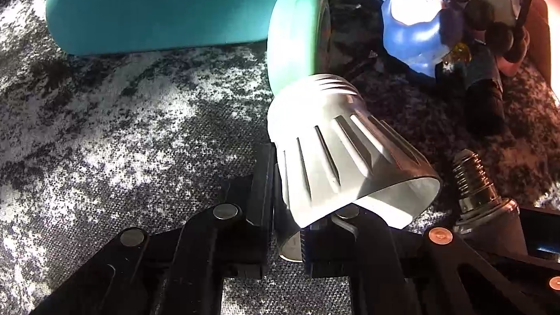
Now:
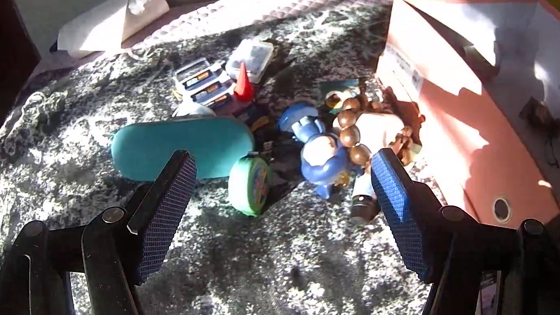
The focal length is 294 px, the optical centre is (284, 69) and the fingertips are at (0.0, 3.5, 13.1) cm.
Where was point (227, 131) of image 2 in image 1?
out of view
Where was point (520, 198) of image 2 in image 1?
out of view
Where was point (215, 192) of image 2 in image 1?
[223, 75]
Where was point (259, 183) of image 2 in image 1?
[325, 39]
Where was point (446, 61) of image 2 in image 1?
out of view
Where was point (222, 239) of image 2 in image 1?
[241, 168]
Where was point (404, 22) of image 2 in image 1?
out of view
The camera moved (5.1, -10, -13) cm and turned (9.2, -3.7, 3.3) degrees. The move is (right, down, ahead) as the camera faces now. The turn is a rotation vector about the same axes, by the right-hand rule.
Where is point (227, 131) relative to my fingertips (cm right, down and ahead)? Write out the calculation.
In image 1: out of view, so can't triangulate
Depth by eye ≈ 28.5 cm
Right of the camera ≈ -5.7 cm
Down from the camera ≈ 6.2 cm
Offset = (right, down, depth) - fingertips = (-5.7, 6.2, 28.5) - (0.0, 3.5, 13.1) = (-5.7, 2.7, 15.4) cm
Is that point where the fingertips would close? no
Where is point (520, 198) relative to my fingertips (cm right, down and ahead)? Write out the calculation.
In image 1: out of view, so can't triangulate
Depth by eye ≈ 16.1 cm
Right of the camera ≈ 18.8 cm
Down from the camera ≈ 10.3 cm
Offset = (right, down, depth) - fingertips = (18.8, 10.3, 16.1) - (0.0, 3.5, 13.1) = (18.8, 6.8, 3.0) cm
Is that point where the fingertips would close? no
